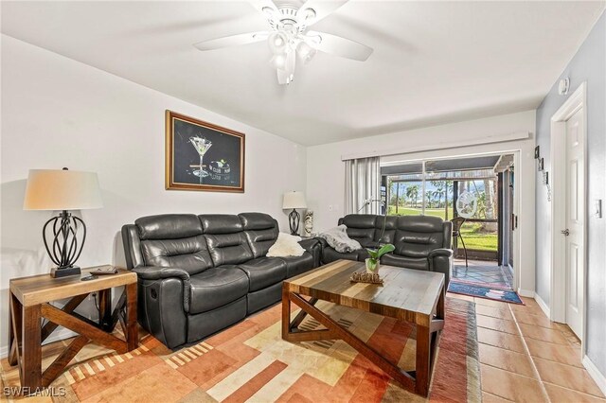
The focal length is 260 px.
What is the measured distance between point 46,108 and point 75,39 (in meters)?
0.62

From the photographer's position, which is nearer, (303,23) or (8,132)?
(303,23)

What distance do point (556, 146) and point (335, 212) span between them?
10.5 feet

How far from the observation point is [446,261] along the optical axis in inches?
117

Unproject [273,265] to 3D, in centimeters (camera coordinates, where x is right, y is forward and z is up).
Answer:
(-33, 291, -72)

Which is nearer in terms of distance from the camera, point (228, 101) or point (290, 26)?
point (290, 26)

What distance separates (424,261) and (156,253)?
2.97 meters

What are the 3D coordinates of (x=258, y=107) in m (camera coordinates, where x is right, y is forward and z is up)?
(-0.56, 3.29, 1.19)

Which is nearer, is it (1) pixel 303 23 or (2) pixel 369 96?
(1) pixel 303 23

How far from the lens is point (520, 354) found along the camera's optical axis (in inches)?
79.4

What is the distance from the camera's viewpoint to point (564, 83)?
2264 millimetres

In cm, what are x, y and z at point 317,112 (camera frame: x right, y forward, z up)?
(20, 346, 119)

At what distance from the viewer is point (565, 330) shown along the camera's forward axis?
2.38 m

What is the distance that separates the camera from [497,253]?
504 centimetres

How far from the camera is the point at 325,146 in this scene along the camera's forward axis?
17.2 ft

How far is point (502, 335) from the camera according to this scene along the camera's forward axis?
231 centimetres

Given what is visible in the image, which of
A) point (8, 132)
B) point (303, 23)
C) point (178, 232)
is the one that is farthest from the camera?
point (178, 232)

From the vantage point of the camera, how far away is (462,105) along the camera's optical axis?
3221mm

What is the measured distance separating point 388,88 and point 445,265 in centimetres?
207

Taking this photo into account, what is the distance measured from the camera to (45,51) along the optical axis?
6.97 ft

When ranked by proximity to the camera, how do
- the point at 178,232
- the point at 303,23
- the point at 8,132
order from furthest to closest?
the point at 178,232
the point at 8,132
the point at 303,23

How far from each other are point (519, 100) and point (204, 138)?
3.85 metres

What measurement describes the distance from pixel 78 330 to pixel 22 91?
6.16ft
